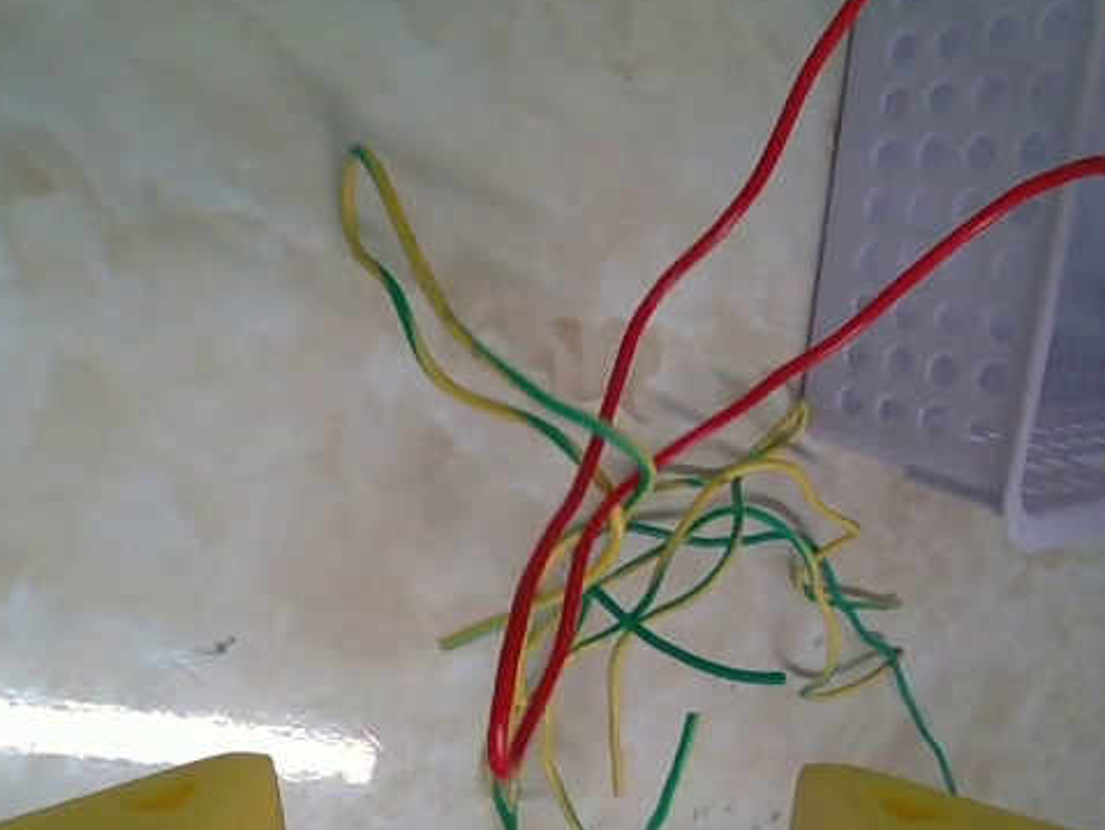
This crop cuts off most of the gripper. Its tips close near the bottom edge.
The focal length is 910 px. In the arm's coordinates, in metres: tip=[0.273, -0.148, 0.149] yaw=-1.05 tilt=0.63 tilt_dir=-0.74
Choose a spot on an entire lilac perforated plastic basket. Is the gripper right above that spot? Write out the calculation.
Entire lilac perforated plastic basket: pixel (1083, 378)
Spot straight below the gripper: (185, 487)
Gap right in the picture ≈ 0.378 m
Gap up in the picture ≈ -0.007 m, after correcting for the viewing angle (in raw pixels, the point is above the landing spot)
Picture right, in the arm's axes = (cos(yaw), sin(yaw)) = (cos(-1.05), sin(-1.05)) = (0.498, -0.867)
Picture up, in the arm's axes = (-sin(yaw), cos(yaw)) = (0.867, 0.498)
Move = gap right × picture right + gap up × picture up = 0.378 × (0.498, -0.867) + (-0.007) × (0.867, 0.498) = (0.182, -0.331) m
Target = tip + move = (0.273, -0.148) + (0.182, -0.331) = (0.455, -0.479) m
Length of the move = √(0.182² + (-0.331)²) = 0.378 m
Lined up (within 0.02 m)? 0.378 ≥ 0.02, so no
